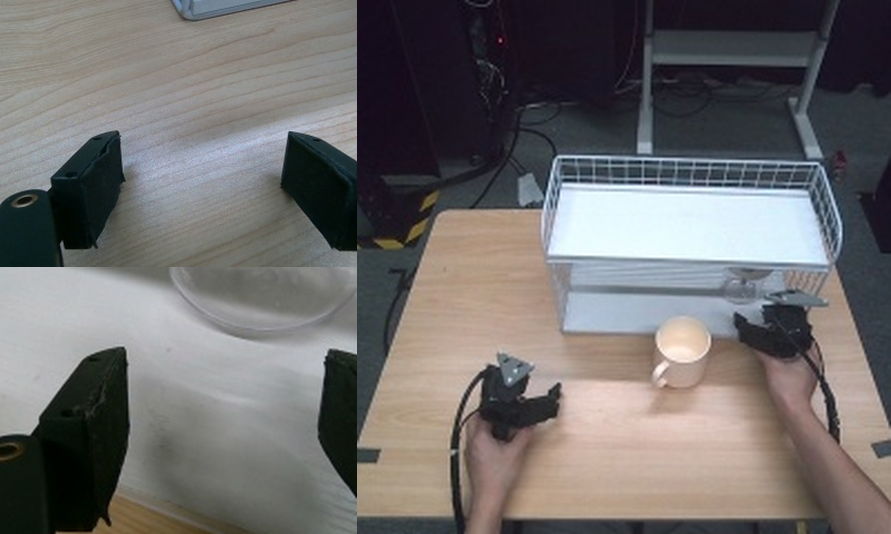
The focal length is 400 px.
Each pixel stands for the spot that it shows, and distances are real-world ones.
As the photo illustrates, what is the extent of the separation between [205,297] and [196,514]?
7.5 cm

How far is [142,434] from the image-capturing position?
0.407 feet

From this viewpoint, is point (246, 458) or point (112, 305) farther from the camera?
point (112, 305)

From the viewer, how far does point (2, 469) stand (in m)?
0.064

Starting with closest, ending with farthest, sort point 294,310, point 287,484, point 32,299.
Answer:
point 287,484 → point 294,310 → point 32,299

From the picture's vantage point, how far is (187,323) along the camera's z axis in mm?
144

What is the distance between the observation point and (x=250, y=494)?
0.112 metres

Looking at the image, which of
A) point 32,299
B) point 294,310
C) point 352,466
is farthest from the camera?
point 32,299

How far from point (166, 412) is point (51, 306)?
2.59 inches

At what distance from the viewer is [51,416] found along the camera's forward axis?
7.3 cm

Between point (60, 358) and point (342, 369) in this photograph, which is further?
point (60, 358)

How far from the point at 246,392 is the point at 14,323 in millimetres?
90

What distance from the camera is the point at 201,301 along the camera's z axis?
0.143 m

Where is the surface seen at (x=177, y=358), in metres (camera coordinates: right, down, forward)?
(0.000, -0.014, 0.137)

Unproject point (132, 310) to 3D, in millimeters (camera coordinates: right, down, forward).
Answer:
(-17, -34, 149)

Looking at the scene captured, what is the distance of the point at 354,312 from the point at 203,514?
8.9 centimetres

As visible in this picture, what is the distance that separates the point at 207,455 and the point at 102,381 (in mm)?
46

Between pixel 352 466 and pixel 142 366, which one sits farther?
pixel 142 366

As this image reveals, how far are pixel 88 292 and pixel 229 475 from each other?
9.0 cm

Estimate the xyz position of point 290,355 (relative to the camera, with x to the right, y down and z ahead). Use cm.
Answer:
(3.8, -1.5, 13.4)

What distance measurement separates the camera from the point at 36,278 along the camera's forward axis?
6.38 inches

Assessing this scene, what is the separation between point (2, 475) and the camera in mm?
62

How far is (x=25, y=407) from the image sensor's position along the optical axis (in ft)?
0.435
